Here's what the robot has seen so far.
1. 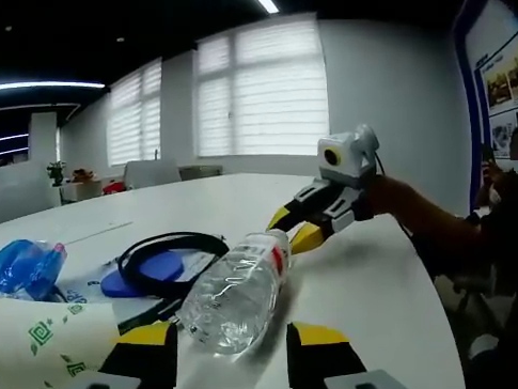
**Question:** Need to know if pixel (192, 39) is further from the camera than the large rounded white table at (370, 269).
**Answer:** yes

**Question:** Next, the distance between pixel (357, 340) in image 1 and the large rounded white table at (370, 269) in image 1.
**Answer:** 13.3 cm

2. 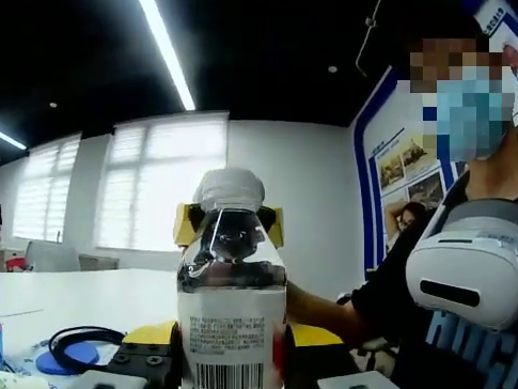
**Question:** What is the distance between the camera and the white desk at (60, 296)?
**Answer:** 41.8 cm

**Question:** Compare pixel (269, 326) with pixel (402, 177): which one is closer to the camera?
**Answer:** pixel (269, 326)

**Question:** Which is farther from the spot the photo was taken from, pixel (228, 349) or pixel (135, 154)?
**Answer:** pixel (135, 154)

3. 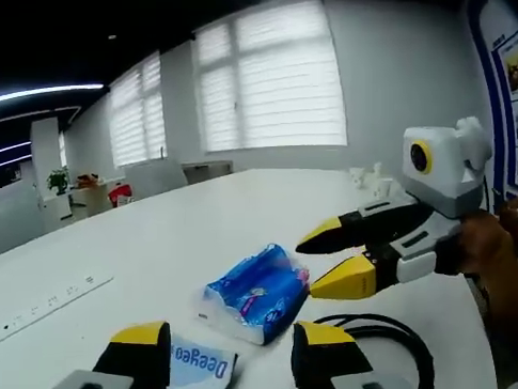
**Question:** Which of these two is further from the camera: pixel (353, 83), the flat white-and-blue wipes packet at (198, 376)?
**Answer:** pixel (353, 83)

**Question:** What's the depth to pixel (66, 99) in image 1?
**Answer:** 338.0 cm

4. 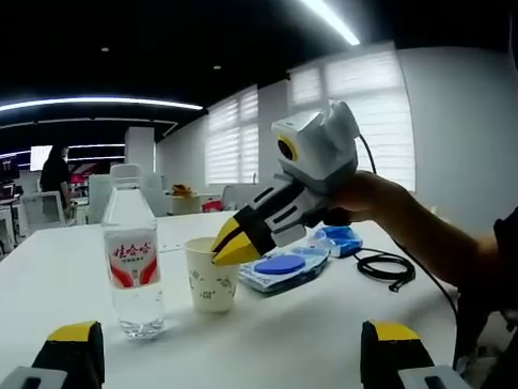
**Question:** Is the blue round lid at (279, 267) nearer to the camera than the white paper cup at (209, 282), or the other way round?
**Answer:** the white paper cup

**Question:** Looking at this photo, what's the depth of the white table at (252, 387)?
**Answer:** 12.9 cm

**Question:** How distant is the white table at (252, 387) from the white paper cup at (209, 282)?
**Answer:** 12.4 cm

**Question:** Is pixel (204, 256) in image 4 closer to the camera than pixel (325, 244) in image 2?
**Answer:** yes

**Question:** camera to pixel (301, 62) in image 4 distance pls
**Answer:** 281.1 cm

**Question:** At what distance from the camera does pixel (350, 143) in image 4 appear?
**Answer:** 19.6 cm

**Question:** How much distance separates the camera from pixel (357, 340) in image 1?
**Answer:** 13.7 cm

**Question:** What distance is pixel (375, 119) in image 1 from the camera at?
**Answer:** 188.9 cm

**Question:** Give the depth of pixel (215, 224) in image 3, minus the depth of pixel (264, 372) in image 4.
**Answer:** 41.0 cm

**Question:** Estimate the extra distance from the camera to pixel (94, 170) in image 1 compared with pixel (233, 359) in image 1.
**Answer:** 375.7 cm

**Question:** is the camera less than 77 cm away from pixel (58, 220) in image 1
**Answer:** yes

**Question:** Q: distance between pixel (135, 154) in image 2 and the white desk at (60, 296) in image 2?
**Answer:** 247.0 cm

